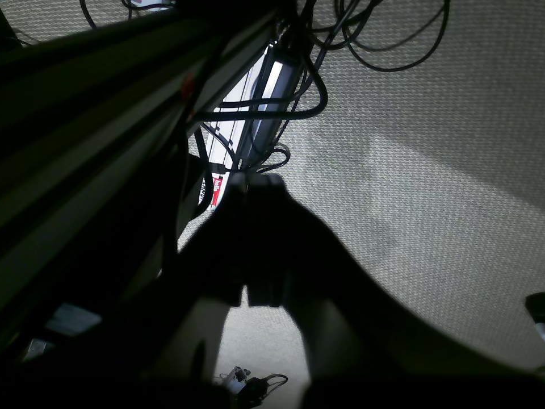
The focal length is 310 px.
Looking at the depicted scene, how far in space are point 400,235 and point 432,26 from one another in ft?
1.397

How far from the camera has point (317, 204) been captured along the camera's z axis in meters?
0.713

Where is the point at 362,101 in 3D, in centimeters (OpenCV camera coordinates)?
(16.4, -18.7, 57.5)

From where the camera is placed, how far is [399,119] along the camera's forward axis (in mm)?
583

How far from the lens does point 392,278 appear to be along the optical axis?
81.3 centimetres

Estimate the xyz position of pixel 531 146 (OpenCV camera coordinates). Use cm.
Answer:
(47.1, -10.5, 58.0)

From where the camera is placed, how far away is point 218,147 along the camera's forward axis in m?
0.593

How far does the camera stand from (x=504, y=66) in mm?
515

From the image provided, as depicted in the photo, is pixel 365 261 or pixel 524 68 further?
pixel 365 261

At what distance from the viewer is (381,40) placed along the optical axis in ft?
1.706

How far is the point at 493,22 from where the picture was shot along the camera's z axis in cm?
48.6

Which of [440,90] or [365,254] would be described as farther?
[365,254]

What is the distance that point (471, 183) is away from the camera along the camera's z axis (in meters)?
0.635

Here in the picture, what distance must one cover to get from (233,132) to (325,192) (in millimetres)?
247

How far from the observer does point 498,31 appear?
0.491m

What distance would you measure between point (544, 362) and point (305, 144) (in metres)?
0.975

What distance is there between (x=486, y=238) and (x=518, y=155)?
0.201 meters

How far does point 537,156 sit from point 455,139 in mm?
155

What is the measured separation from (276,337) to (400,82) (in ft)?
2.746

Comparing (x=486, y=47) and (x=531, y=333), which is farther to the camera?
(x=531, y=333)

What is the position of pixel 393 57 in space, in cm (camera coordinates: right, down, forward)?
(20.4, -24.8, 53.1)
